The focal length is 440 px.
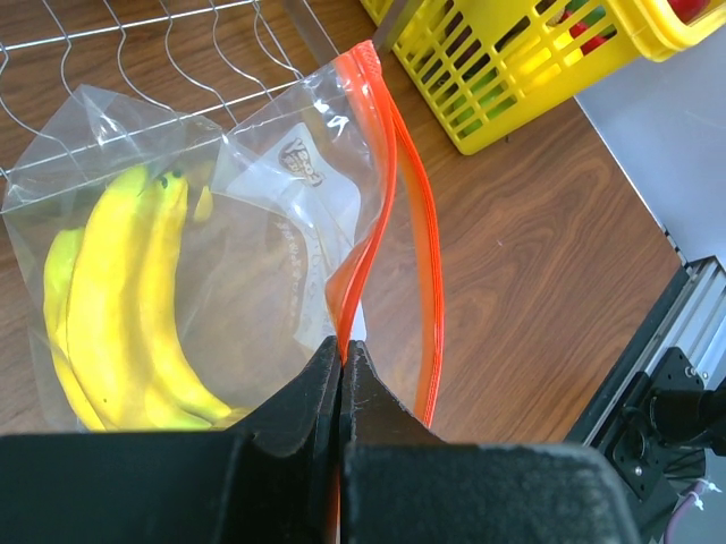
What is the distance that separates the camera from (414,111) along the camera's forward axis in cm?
49.1

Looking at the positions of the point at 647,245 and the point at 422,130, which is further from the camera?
the point at 647,245

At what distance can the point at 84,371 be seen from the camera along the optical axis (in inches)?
8.59

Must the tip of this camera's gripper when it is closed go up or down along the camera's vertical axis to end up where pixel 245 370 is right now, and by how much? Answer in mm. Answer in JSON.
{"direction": "down", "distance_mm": 35}

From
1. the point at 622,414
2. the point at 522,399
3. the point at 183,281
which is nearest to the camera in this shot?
the point at 183,281

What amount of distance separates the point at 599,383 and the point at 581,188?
25.3cm

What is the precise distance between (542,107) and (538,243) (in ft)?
0.601

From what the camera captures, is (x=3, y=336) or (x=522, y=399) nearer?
(x=3, y=336)

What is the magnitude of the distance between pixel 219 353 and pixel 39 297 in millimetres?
131

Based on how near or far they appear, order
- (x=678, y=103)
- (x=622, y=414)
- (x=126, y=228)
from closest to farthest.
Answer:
(x=126, y=228) < (x=622, y=414) < (x=678, y=103)

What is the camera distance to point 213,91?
39.2 cm

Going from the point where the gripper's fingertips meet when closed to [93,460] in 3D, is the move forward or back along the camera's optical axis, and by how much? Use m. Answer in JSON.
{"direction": "back", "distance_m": 0.115}

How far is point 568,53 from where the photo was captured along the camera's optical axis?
0.342 meters

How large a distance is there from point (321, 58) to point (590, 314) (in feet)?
1.396

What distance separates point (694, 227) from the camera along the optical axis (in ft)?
2.154

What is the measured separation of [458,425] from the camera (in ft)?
1.377

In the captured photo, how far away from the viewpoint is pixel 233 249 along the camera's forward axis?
29.0 cm

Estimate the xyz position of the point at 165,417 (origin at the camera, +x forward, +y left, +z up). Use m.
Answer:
(0.235, 0.110, -0.076)

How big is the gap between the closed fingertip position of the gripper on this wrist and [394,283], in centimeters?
28.0

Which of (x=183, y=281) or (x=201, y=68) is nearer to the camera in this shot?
(x=183, y=281)

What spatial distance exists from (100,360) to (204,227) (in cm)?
10.4

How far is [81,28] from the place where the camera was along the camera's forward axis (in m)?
0.357

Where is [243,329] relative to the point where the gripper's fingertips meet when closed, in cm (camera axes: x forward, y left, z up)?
(13.4, 7.3, -1.0)

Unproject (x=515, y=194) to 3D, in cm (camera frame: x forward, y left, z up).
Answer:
(52.8, -17.4, 9.7)

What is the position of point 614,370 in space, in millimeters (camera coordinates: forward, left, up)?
(531, -295, -114)

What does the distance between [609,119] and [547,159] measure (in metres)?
0.181

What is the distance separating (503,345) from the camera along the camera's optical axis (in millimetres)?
465
